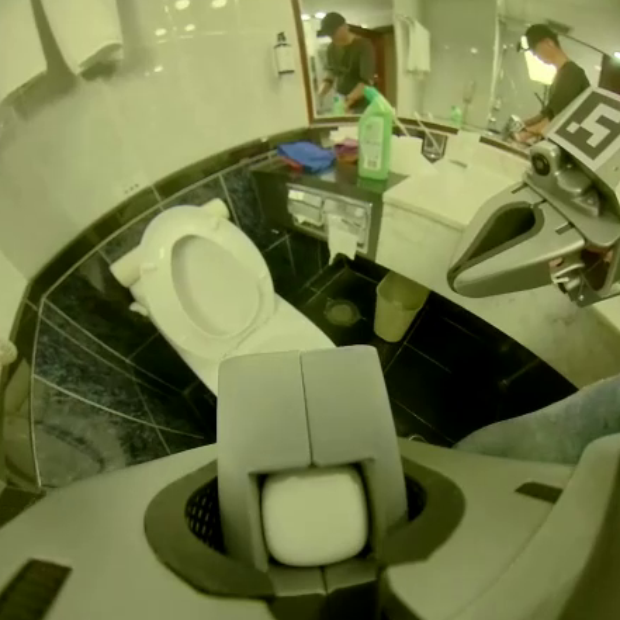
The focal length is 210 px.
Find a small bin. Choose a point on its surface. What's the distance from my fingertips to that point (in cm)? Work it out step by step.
Where the fingertips would meet: at (316, 424), depth: about 11.0 cm
Small bin: at (399, 297), depth: about 104.9 cm
Forward = object depth - fingertip depth = 104.9 - 11.0 = 93.9 cm
Right of the fingertips: about 50.7 cm
Down from the fingertips: about -20.9 cm
Distance = sqrt(forward^2 + right^2 + down^2) = sqrt(93.9^2 + 50.7^2 + (-20.9)^2) = 108.7 cm
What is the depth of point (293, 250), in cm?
110.5
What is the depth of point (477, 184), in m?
0.48
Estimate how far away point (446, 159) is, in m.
0.61
